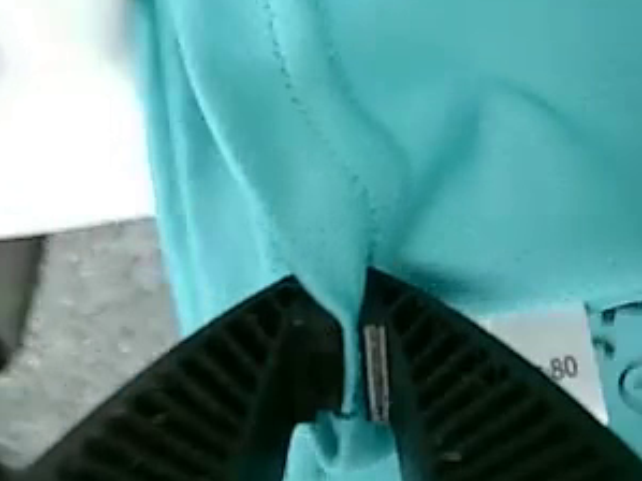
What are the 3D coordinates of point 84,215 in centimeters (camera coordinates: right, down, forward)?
(-3.6, -0.4, 15.2)

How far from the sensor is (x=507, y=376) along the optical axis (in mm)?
109

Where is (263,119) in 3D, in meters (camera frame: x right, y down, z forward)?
(-0.008, -0.016, 0.133)

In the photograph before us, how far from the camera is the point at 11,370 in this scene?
0.171m

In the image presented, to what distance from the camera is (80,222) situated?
6.01 inches

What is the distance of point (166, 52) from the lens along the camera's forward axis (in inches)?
5.23

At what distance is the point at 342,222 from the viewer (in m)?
0.137

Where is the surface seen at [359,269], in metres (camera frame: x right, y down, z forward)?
(0.005, 0.004, 0.137)

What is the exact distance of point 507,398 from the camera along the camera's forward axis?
105 millimetres

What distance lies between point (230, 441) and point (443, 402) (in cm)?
2.3

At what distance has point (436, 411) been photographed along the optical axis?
0.344 feet

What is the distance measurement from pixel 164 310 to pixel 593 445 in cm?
8.5

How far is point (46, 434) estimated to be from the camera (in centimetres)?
17.9

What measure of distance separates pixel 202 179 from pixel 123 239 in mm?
22

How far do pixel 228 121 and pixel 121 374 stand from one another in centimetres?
5.9

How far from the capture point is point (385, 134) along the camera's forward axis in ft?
0.453
